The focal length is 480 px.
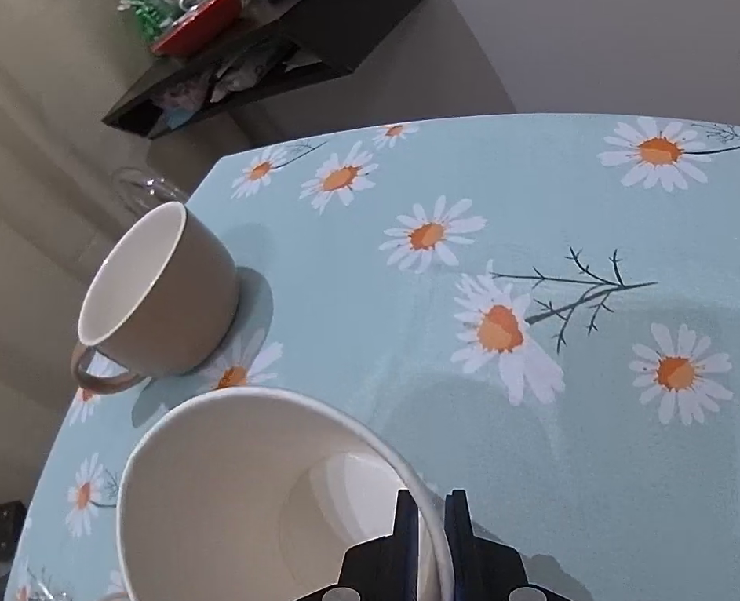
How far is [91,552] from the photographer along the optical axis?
9.86 inches

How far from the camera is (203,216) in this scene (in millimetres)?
406

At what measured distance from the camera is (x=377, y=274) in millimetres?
254

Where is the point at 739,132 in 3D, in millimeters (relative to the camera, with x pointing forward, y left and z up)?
(195, -193, 103)

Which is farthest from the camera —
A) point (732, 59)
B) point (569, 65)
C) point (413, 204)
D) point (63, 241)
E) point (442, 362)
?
point (63, 241)

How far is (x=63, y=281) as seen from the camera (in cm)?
93.8

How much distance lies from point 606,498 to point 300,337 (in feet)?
0.563

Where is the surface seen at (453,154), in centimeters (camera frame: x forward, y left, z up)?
(28.5, -4.9, 9.1)

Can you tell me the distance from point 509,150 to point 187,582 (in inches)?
10.29

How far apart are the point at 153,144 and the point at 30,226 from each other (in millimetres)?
353

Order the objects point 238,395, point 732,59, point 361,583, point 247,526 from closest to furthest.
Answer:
point 361,583 → point 238,395 → point 247,526 → point 732,59

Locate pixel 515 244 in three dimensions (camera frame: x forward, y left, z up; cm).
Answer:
(22.1, -6.8, 2.8)

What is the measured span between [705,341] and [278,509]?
0.558ft

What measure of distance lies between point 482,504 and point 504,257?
114 millimetres

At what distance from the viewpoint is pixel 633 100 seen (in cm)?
70.3

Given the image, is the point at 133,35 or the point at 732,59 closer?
the point at 732,59

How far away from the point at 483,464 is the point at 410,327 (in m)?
0.076

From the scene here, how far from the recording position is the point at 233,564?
0.136 m

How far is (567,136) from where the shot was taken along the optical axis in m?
0.249

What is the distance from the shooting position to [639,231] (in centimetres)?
19.2

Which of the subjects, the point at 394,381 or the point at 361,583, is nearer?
the point at 361,583

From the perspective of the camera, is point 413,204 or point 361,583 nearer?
point 361,583

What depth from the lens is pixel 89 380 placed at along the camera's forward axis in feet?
0.908
